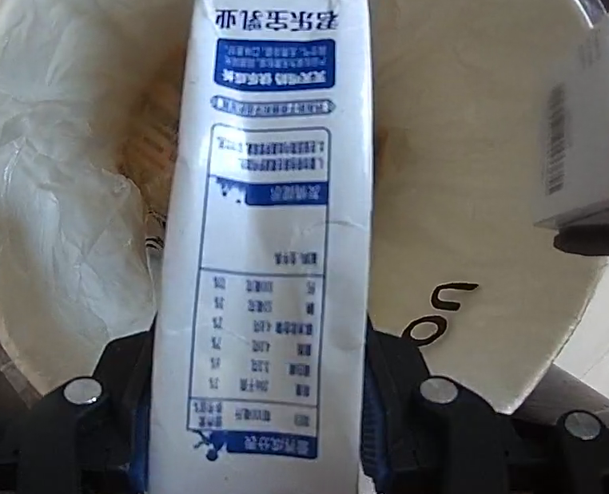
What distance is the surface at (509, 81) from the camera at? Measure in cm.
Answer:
The surface at (509, 81) sits 21.5 centimeters from the camera.
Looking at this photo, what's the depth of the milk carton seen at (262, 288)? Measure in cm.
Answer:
The camera sees the milk carton seen at (262, 288) at a depth of 8.3 centimeters.
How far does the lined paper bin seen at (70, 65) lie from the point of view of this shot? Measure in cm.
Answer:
The camera is separated from the lined paper bin seen at (70, 65) by 17.9 centimeters.
